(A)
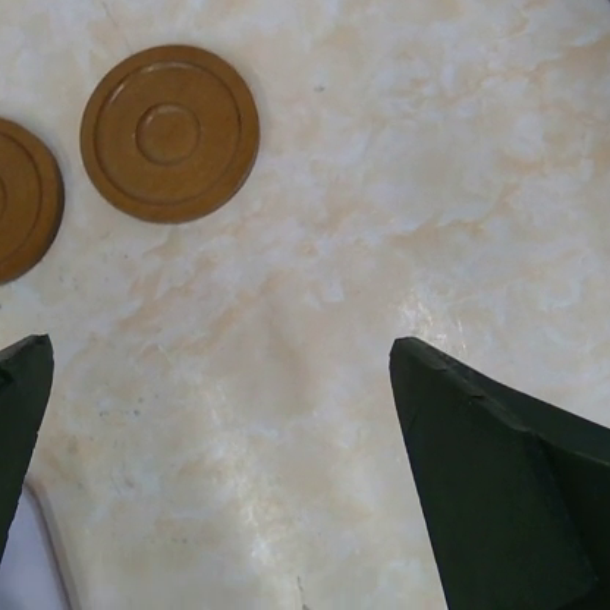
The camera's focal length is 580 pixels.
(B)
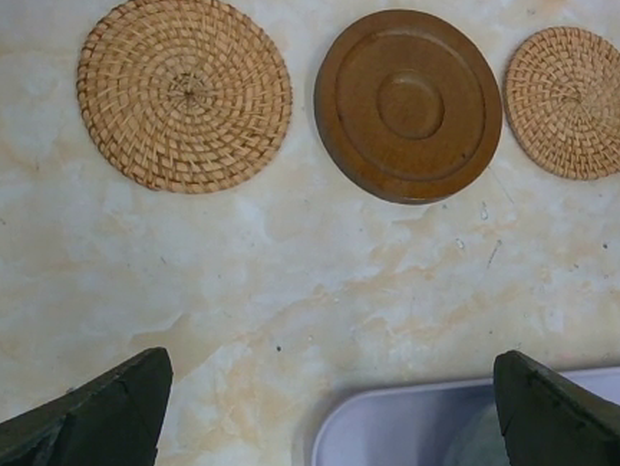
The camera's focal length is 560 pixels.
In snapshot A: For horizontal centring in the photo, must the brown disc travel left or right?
right

